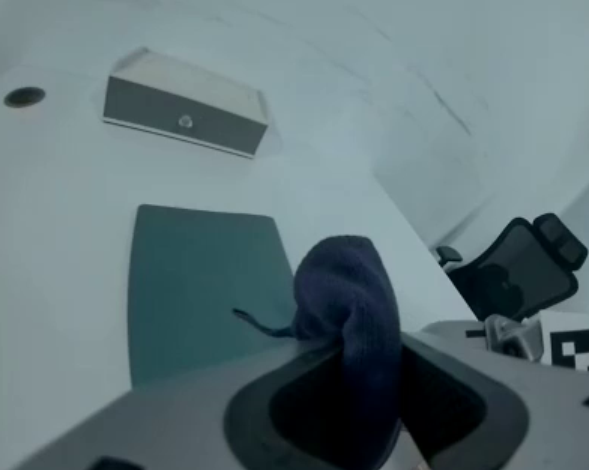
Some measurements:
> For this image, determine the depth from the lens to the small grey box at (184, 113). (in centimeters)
approximately 29.7 cm
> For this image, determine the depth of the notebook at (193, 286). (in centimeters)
approximately 19.1 cm
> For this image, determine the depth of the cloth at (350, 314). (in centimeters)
approximately 9.0 cm
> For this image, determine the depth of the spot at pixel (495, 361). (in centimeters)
approximately 5.4 cm
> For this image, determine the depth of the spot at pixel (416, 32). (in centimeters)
approximately 33.5 cm
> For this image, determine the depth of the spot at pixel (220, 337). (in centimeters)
approximately 17.2 cm
